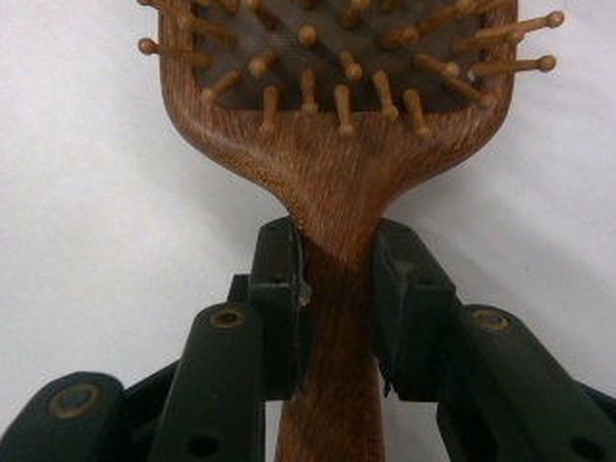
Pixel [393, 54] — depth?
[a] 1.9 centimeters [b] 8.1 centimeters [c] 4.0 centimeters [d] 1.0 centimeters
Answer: [b] 8.1 centimeters
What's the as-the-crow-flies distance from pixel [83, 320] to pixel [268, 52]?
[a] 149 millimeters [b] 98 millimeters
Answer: [b] 98 millimeters
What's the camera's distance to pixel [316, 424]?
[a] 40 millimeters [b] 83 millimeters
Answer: [b] 83 millimeters
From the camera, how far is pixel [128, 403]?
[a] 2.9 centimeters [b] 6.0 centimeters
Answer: [b] 6.0 centimeters
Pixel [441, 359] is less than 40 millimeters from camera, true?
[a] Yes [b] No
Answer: [b] No
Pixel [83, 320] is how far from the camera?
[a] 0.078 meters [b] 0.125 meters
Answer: [b] 0.125 meters
